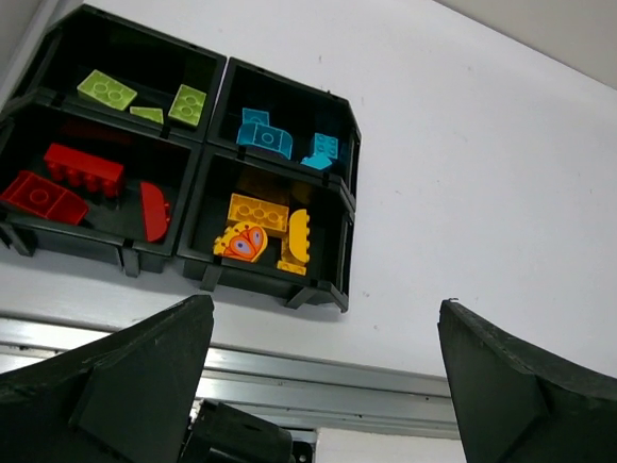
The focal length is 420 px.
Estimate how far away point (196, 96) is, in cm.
47.4
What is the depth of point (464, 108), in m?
0.700
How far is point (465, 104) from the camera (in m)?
0.705
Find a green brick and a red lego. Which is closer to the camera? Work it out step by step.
Green brick: at (100, 87), depth: about 43.8 cm
Red lego: at (34, 194), depth: about 35.5 cm
Compare the depths: 35.5 < 43.8
Closer: red lego
